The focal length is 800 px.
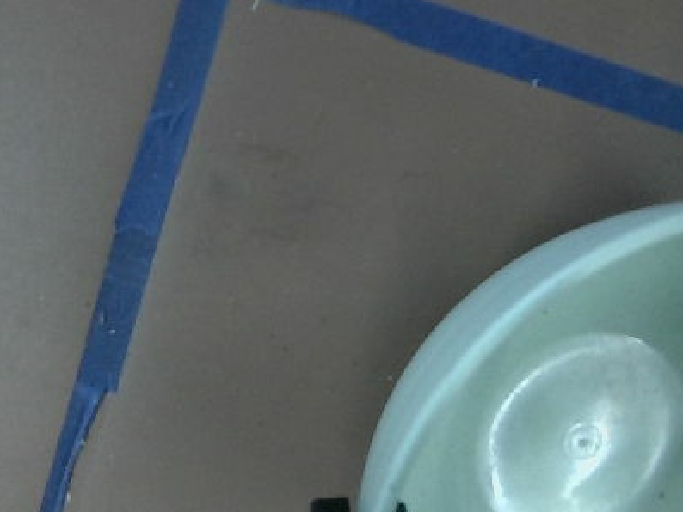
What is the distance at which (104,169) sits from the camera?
175mm

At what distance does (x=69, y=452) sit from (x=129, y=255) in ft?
0.168

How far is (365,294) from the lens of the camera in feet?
0.620

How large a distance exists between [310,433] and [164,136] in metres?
0.079

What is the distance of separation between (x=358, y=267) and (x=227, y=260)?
3.0 cm

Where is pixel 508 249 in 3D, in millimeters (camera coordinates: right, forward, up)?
(39, 191, 1)

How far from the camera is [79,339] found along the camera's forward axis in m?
0.183

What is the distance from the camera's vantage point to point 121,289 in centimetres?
18.2

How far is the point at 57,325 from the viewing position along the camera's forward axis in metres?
0.182

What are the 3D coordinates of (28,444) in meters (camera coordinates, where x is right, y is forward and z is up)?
(-0.075, 0.187, -0.045)

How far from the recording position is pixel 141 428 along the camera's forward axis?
0.190m

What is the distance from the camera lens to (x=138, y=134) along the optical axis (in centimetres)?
17.4

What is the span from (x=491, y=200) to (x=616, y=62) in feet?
0.135

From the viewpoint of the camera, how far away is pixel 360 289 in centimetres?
18.9

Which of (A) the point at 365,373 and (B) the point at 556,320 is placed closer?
(B) the point at 556,320

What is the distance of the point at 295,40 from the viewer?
0.174 metres

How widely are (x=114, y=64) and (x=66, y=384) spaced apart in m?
0.075

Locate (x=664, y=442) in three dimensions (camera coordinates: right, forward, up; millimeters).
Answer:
(75, 191, -44)

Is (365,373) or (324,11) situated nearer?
(324,11)
